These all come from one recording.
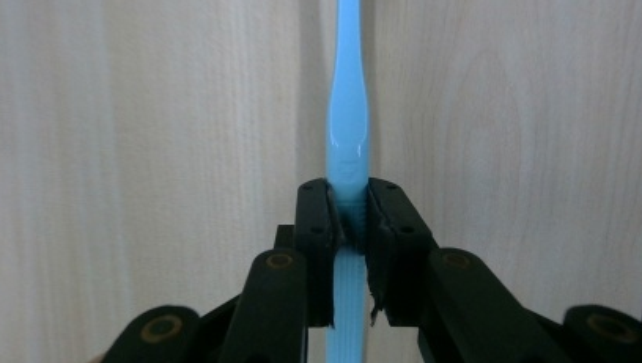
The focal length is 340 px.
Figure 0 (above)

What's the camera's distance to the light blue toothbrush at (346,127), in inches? Approx. 3.7 inches.
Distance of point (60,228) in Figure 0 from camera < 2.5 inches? No.
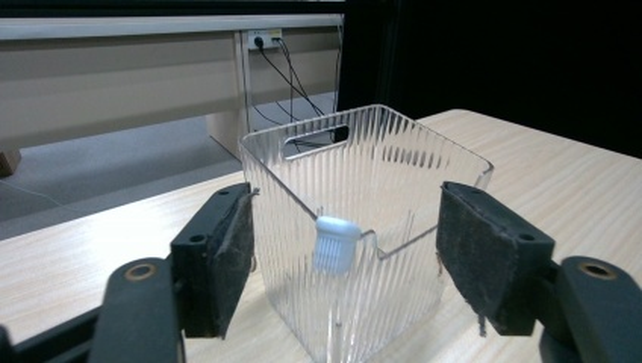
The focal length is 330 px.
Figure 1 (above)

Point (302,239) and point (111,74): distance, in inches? Approx. 53.0 inches.
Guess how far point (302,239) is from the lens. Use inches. Approx. 5.6 inches.
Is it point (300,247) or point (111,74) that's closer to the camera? Point (300,247).
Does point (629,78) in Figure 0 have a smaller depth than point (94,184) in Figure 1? Yes.
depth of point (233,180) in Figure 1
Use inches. Approx. 14.2 inches.
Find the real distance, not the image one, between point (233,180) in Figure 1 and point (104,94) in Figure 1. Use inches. Approx. 44.7 inches.
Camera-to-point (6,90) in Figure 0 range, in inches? Approx. 4.7 inches.
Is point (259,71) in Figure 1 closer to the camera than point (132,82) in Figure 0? No.
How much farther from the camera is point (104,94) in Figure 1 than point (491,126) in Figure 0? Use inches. 42.4 inches.
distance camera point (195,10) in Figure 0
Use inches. Approx. 4.5 inches.
